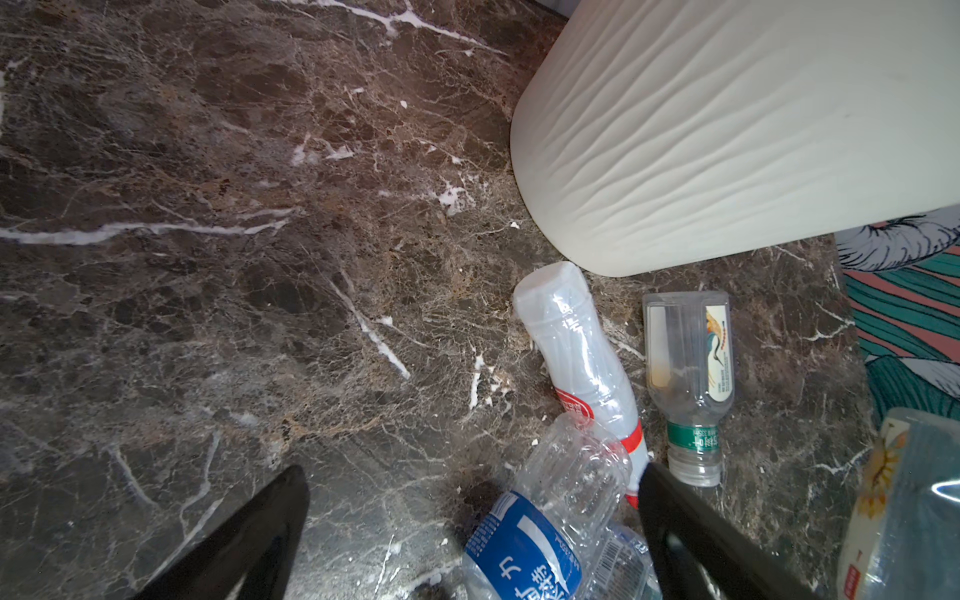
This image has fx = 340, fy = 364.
From the fingertips, how far forward (along the gripper axis) is the blue-capped bottle at (535, 546)?
Answer:
Approx. 50 millimeters.
how far to strafe and how far to raise or lower to aim at the blue-capped bottle at (535, 546)
Answer:
Right: 37 millimeters and down: 125 millimeters.
